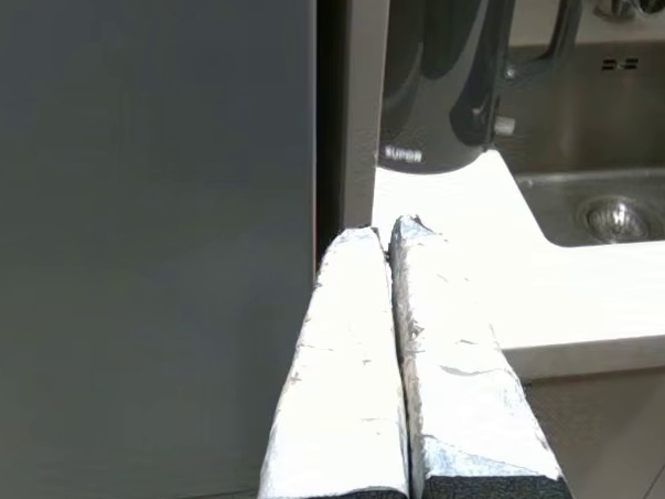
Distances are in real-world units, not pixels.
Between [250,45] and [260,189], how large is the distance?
6.5cm

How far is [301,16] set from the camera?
0.882 ft

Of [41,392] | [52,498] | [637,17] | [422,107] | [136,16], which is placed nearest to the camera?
[136,16]

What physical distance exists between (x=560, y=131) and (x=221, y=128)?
81.8 centimetres

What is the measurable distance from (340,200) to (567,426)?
34.0 cm

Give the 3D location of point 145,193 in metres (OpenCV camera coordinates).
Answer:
(-0.080, -0.023, 0.307)

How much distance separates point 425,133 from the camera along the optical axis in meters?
0.661

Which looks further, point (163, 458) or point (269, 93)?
point (163, 458)

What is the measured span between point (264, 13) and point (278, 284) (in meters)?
0.136

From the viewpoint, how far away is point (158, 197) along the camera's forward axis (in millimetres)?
310

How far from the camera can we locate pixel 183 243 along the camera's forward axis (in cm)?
32.8

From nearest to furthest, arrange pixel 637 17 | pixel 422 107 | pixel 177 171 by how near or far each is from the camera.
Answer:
pixel 177 171
pixel 422 107
pixel 637 17

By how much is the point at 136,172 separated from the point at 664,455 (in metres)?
0.622

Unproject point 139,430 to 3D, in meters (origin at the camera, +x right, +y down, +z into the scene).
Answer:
(-0.113, 0.105, 0.414)

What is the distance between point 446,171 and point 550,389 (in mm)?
225

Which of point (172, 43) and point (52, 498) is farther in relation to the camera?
point (52, 498)

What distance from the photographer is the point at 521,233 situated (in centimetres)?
62.9

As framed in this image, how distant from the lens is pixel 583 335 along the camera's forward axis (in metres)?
0.541

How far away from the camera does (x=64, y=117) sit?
27.9cm

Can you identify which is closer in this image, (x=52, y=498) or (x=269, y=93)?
(x=269, y=93)

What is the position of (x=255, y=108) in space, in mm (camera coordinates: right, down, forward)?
(-31, -56, 290)

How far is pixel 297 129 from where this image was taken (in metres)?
0.300

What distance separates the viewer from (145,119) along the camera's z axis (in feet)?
0.937
